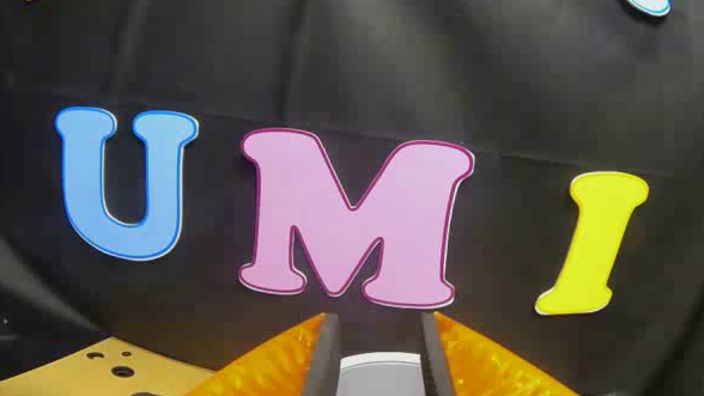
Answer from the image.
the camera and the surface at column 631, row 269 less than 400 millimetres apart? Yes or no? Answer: no
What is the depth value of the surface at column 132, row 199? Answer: 62.6 centimetres
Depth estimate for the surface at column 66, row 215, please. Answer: 58.2 centimetres
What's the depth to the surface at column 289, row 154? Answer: 62.7 centimetres
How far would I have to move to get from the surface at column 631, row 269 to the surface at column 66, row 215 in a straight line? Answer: 110.5 centimetres
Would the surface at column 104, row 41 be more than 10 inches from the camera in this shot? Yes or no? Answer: yes
